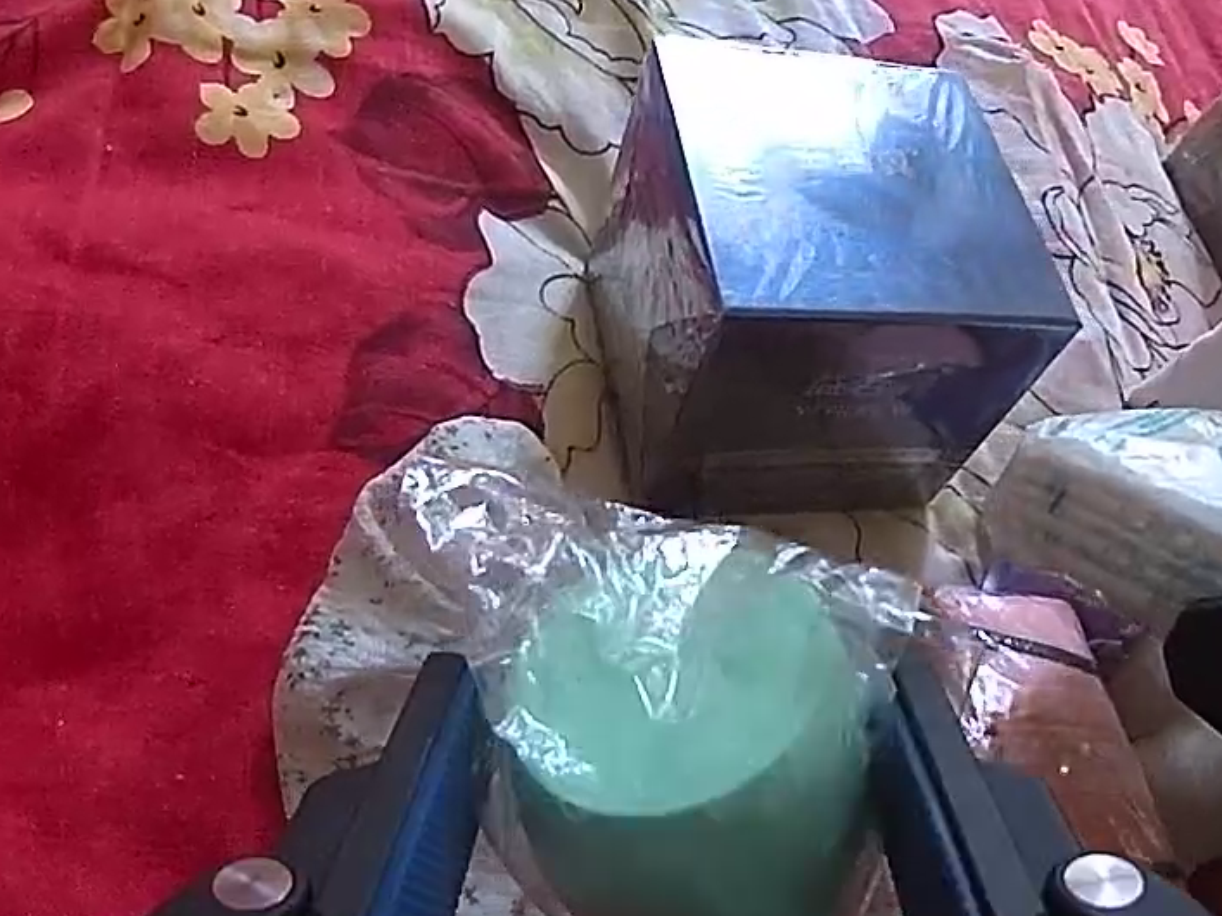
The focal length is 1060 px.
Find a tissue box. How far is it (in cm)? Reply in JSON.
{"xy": [823, 279], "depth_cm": 17.9}
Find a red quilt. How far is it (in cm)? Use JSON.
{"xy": [35, 152], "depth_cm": 19.6}
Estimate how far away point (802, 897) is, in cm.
10.3
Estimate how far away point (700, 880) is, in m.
0.099
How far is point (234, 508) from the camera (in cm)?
18.1
